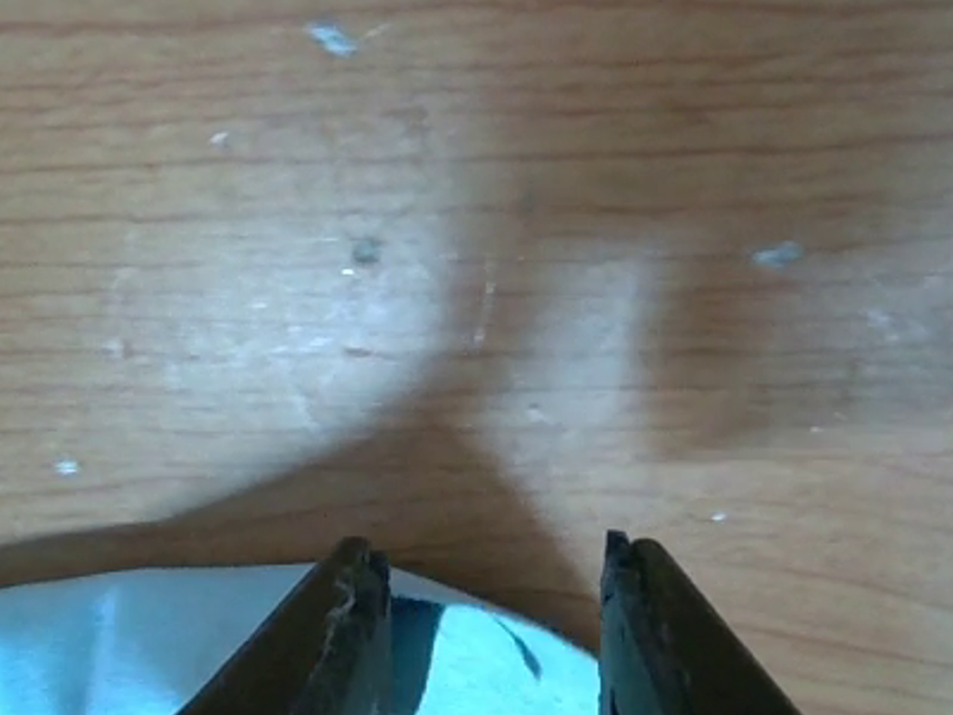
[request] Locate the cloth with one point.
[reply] 82,701
